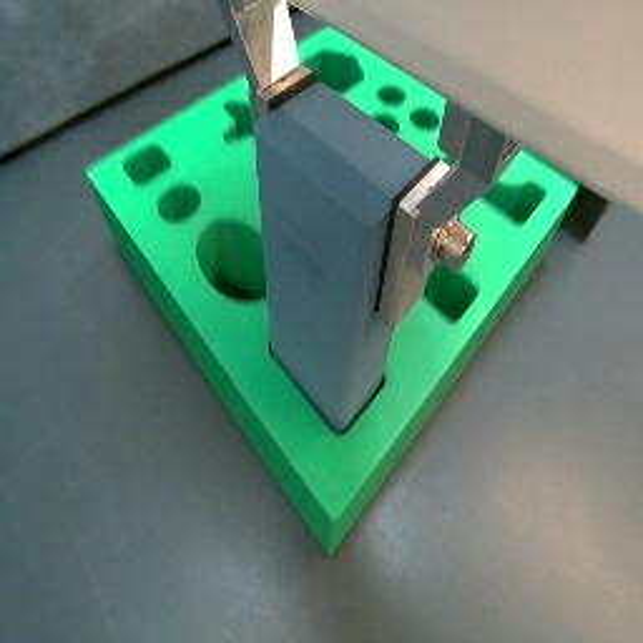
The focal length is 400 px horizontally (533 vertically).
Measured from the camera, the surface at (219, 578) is 0.19 metres away.
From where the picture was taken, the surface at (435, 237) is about 0.11 metres away.
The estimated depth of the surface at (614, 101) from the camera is 0.06 metres.
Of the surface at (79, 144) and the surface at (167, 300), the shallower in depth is the surface at (167, 300).
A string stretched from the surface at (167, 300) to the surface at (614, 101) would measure 0.21 metres.
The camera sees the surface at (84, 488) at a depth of 0.21 metres.
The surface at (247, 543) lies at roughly 0.20 metres from the camera.
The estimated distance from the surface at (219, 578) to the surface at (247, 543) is 0.02 metres.
